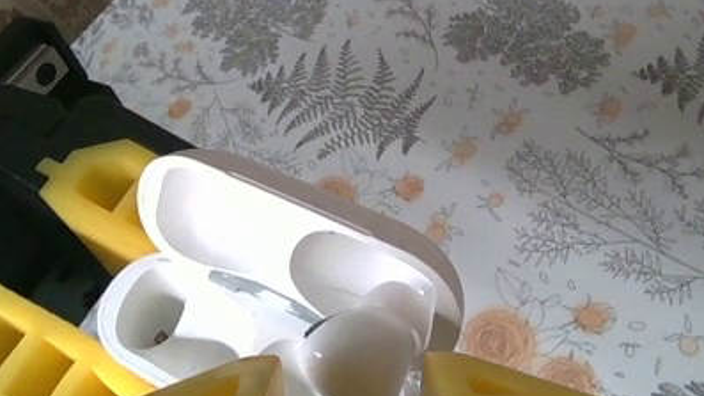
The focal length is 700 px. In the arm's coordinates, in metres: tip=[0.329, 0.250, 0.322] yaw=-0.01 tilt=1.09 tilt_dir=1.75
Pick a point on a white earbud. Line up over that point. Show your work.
White earbud: pixel (366, 379)
Spot straight below the gripper: (359, 390)
Gap right in the image ≈ 0.001 m
Gap up in the image ≈ 0.001 m
Image right, in the arm's axes = (cos(yaw), sin(yaw)) = (cos(-0.01), sin(-0.01)) = (1.000, -0.010)
Image up, in the arm's axes = (-sin(yaw), cos(yaw)) = (0.010, 1.000)
Move = gap right · image right + gap up · image up = 0.001 · (1.000, -0.010) + 0.001 · (0.010, 1.000) = (0.001, 0.001) m
New position = tip + move = (0.329, 0.250) + (0.001, 0.001) = (0.330, 0.251) m
Length of the move = √(0.001² + 0.001²) = 0.001 m
Lined up already (within 0.02 m)? 0.001 < 0.02, so yes
